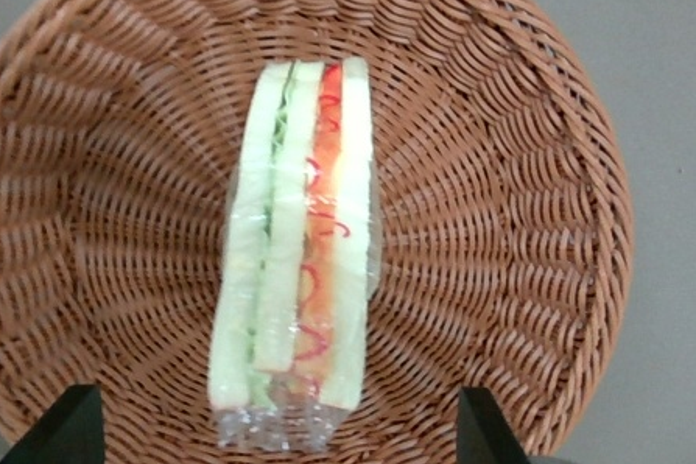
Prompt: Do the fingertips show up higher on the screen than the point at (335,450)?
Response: Yes

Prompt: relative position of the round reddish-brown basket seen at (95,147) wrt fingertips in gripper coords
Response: Left: 9.8 cm; up: 5.7 cm; forward: 13.4 cm

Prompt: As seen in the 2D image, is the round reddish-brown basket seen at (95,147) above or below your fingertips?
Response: Above

